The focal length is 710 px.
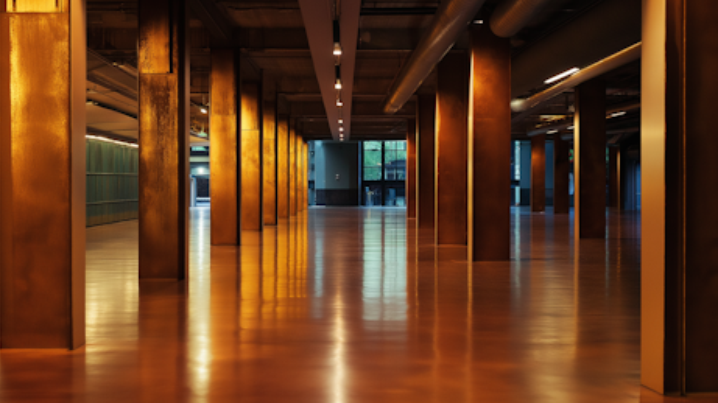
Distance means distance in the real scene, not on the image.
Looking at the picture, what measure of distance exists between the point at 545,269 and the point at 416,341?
23.1 feet

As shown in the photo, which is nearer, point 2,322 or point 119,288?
point 2,322

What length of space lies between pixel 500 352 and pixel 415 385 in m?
1.45

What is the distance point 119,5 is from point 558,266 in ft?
33.6

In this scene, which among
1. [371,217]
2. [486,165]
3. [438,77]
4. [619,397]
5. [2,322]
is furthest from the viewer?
[371,217]

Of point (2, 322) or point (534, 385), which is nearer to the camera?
point (534, 385)

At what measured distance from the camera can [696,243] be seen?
17.6 feet

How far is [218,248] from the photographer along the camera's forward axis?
17.7 meters

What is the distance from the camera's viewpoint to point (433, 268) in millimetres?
13548

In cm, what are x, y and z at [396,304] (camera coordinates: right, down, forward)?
(48, 133, 922)

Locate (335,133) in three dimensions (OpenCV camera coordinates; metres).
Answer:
(-1.31, -3.82, 39.66)

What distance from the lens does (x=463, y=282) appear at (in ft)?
37.7

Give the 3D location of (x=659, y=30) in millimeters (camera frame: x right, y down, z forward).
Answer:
(2256, -1286, 5416)

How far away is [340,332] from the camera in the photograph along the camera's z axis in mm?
7402

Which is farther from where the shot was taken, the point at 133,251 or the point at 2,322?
the point at 133,251

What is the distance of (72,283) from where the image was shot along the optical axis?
6735mm

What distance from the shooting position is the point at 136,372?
227 inches

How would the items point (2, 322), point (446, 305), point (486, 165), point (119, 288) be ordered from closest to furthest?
point (2, 322), point (446, 305), point (119, 288), point (486, 165)

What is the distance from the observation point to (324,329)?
757 centimetres

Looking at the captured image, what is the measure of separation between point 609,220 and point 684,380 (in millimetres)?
30122

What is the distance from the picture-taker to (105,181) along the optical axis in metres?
32.0

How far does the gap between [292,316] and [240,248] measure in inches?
384

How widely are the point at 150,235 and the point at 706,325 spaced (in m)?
9.20
